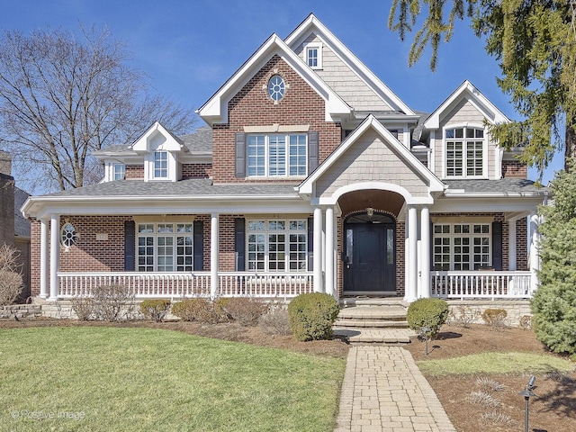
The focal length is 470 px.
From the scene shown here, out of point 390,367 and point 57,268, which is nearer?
point 390,367

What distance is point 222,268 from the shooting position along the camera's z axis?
15.0 metres

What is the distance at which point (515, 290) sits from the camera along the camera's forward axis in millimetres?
13406

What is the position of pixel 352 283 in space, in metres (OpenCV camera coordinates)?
(2.17, 2.26, 15.86)

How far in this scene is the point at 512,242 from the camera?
14719 mm

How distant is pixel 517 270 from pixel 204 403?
11986mm

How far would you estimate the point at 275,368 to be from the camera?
25.7 ft

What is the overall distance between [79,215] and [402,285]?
10768 mm

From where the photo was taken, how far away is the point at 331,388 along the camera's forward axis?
6895 mm

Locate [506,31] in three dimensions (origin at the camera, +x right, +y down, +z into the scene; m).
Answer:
(5.35, -4.54, 11.55)

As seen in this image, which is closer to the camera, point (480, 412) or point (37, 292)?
point (480, 412)

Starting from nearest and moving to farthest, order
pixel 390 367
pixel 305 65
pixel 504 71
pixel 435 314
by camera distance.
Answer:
1. pixel 390 367
2. pixel 435 314
3. pixel 504 71
4. pixel 305 65

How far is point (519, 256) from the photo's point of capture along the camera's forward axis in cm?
1490

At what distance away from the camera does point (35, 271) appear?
52.1 ft

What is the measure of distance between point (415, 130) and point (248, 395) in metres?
13.6

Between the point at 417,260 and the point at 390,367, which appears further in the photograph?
the point at 417,260

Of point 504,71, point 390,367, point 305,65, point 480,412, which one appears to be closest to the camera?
point 480,412

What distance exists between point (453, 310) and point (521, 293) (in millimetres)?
2243

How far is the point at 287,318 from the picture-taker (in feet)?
35.6

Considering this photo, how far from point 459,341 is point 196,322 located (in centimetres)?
651

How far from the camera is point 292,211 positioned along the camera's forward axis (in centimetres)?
1377

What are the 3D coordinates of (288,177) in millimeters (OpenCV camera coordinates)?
(15, -1233, 15180)

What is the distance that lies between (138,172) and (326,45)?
833 cm
